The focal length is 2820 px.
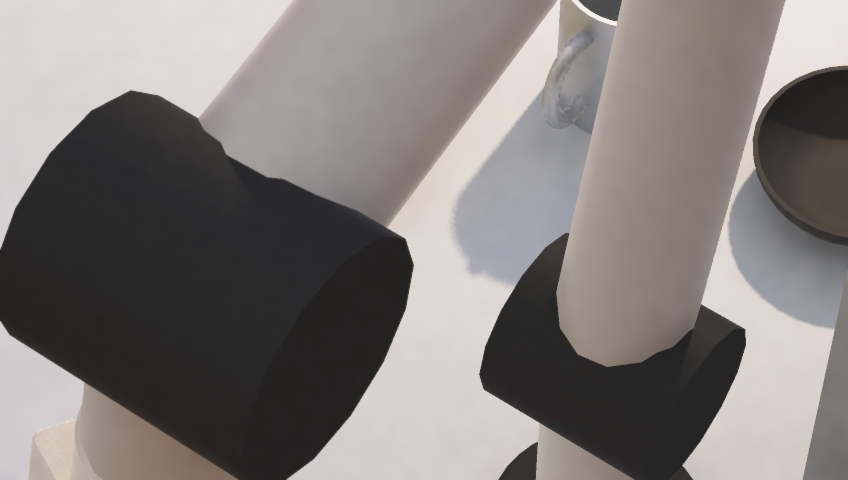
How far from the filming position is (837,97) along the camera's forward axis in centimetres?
167.0

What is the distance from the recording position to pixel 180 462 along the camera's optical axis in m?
0.882

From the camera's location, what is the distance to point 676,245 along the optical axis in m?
1.260

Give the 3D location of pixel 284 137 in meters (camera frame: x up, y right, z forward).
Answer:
(0.031, -0.043, 0.860)

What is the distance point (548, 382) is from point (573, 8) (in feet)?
1.108

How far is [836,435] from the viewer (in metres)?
1.468

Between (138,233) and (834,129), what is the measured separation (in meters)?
0.900

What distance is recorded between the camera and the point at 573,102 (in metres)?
1.655

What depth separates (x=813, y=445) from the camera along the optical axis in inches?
58.71

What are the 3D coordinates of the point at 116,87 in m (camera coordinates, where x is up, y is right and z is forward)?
(0.092, -0.185, 1.700)

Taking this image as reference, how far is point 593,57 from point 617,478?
0.320m

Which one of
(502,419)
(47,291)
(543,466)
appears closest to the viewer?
(47,291)

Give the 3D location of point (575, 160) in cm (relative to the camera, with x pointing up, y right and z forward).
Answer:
(4.7, 9.0, 166.8)

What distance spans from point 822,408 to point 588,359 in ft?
0.632

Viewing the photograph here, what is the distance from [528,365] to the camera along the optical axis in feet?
4.378

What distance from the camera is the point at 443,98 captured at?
34.88 inches

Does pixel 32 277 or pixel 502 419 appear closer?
pixel 32 277

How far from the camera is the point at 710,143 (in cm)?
121.8

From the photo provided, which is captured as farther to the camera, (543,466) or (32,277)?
(543,466)

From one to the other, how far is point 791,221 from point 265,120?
79.2 cm

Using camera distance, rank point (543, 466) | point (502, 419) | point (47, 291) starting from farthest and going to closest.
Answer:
point (502, 419)
point (543, 466)
point (47, 291)

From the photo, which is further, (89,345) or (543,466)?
(543,466)

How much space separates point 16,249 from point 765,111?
2.815 ft
